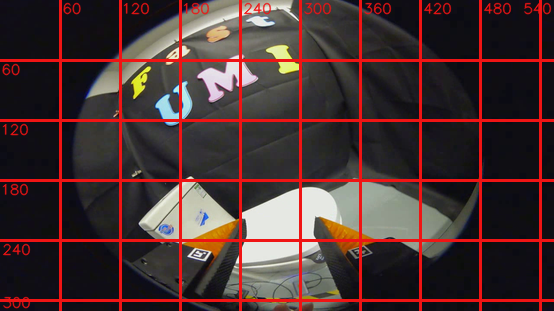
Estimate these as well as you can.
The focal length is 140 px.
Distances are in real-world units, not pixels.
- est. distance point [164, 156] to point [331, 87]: 1.292 meters
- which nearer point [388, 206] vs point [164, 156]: Point [388, 206]
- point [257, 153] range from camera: 0.874 meters
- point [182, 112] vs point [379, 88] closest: Point [379, 88]
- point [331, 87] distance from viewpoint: 0.778 meters
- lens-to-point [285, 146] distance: 0.882 meters
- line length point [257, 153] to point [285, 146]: 0.184 meters
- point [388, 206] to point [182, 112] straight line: 1.427 meters
